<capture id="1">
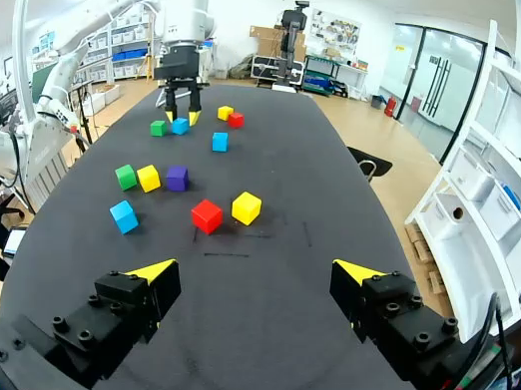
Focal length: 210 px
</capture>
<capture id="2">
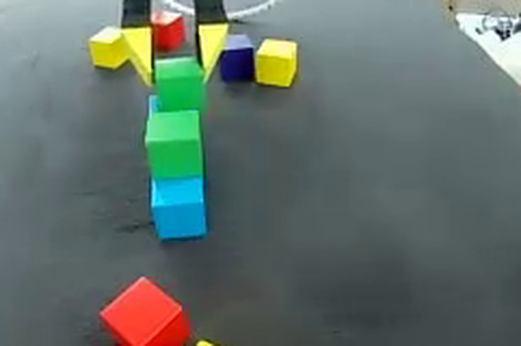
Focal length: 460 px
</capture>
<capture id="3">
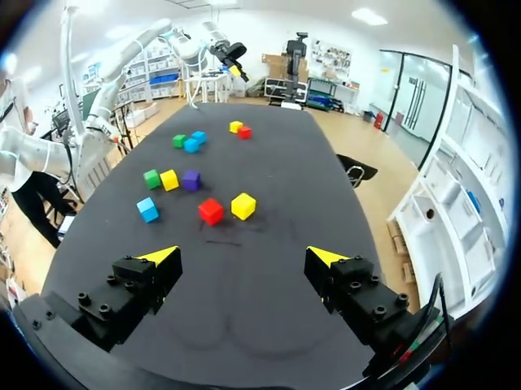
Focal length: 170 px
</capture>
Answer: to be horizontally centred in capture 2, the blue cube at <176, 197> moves right.
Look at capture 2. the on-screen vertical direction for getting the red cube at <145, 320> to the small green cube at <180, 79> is up
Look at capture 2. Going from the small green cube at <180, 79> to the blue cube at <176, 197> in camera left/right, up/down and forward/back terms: 0 mm to the left, 75 mm down and 9 mm back.
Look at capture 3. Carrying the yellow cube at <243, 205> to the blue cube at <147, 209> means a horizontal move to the left in the frame.
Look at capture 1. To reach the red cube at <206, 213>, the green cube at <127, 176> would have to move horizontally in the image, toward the right.
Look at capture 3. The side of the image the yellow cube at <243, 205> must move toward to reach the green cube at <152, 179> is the left.
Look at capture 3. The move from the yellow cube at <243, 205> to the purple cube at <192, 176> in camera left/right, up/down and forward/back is 106 mm to the left, 53 mm up and 46 mm forward.
